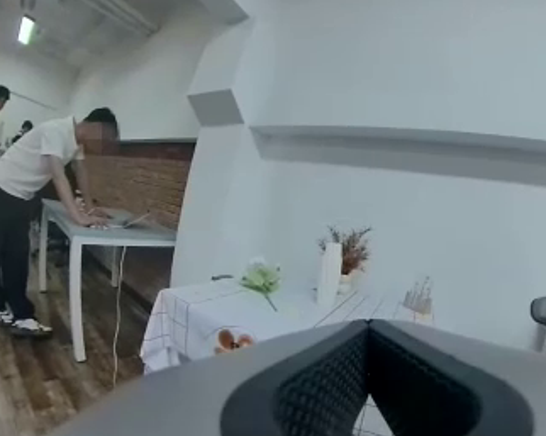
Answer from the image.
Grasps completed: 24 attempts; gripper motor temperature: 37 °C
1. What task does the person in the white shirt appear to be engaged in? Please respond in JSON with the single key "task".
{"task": "leaning over a table and using a laptop"}
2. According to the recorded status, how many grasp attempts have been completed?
A total of 24 grasp attempts have been completed.
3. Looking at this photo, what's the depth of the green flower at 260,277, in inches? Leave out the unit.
35.2
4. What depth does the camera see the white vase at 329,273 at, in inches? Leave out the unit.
31.6
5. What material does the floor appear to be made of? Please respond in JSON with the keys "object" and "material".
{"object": "floor", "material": "wood or wood-look planks"}
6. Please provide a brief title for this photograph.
Gripper Facing a Decorated Table
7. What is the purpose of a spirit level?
A spirit level is used to check whether a surface is perfectly horizontal or vertical.
